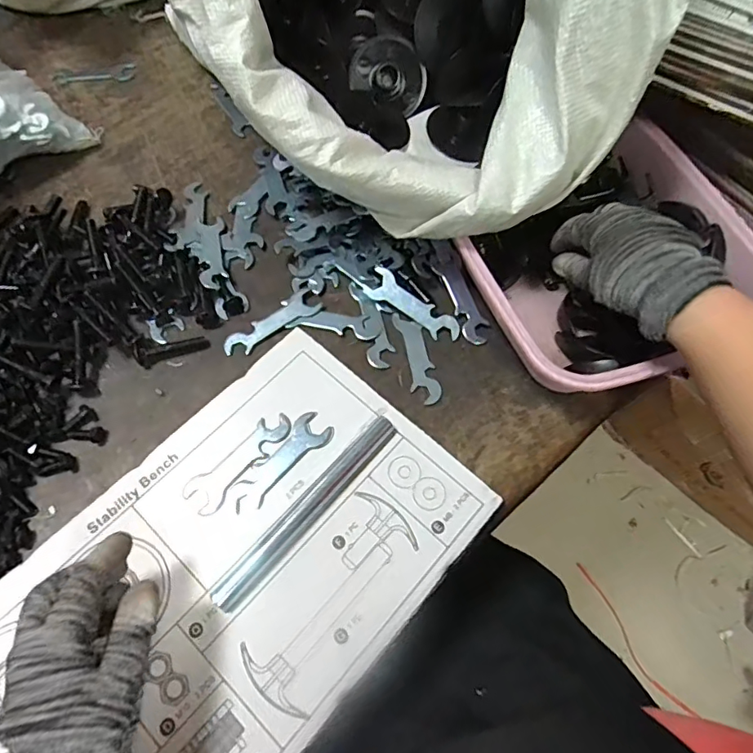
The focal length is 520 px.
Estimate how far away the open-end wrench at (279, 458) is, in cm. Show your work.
Edge pixels: (236, 514), (330, 426)
Physical size across the view ~ 9.7 cm
Size in the image = sqrt((330 - 236)**2 + (514 - 426)**2) = 129 px
Depth = focal length * physical size / size in the image = 520 * 9.7 / 129 = 39.1 cm
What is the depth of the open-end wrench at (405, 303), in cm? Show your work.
Edge pixels: (375, 270), (460, 332)
Physical size across the view ~ 9.4 cm
Size in the image = sqrt((460 - 375)**2 + (332 - 270)**2) = 105 px
Depth = focal length * physical size / size in the image = 520 * 9.4 / 105 = 46.6 cm
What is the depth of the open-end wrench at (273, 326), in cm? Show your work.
Edge pixels: (223, 349), (310, 293)
Physical size across the view ~ 9.1 cm
Size in the image = sqrt((310 - 223)**2 + (349 - 293)**2) = 103 px
Depth = focal length * physical size / size in the image = 520 * 9.1 / 103 = 45.9 cm
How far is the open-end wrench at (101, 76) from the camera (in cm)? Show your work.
Edge pixels: (54, 81), (136, 71)
Physical size across the view ~ 9.5 cm
Size in the image = sqrt((136 - 54)**2 + (81 - 71)**2) = 83 px
Depth = focal length * physical size / size in the image = 520 * 9.5 / 83 = 59.5 cm
